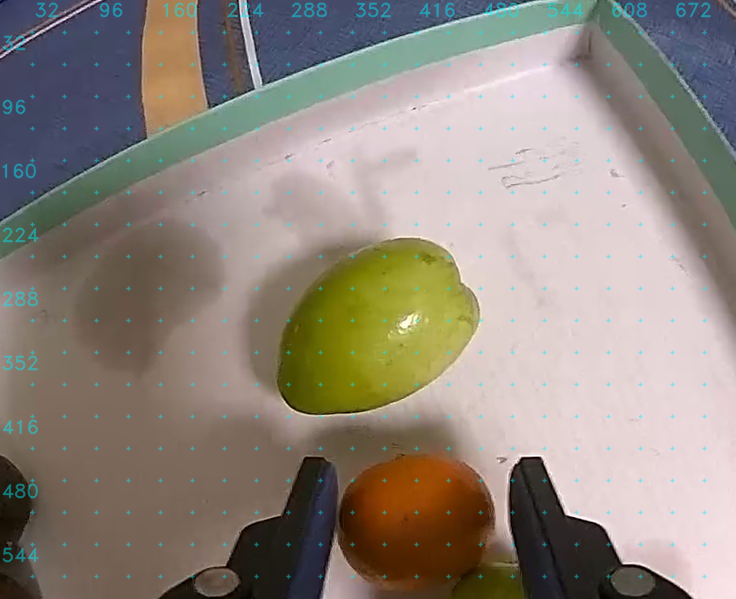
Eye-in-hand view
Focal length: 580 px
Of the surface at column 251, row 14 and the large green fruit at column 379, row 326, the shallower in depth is the large green fruit at column 379, row 326.
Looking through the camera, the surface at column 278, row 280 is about 17.3 centimeters away.
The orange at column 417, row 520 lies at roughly 11.2 centimeters from the camera.
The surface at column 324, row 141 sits 18.6 centimeters from the camera.
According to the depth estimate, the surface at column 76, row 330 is 18.1 centimeters from the camera.
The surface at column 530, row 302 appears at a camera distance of 15.7 centimeters.
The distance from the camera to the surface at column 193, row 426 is 16.2 centimeters.
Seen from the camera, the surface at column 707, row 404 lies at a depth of 13.7 centimeters.
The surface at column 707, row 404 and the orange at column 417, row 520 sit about 8.8 centimeters from each other.
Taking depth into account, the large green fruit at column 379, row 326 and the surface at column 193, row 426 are 7.1 centimeters apart.
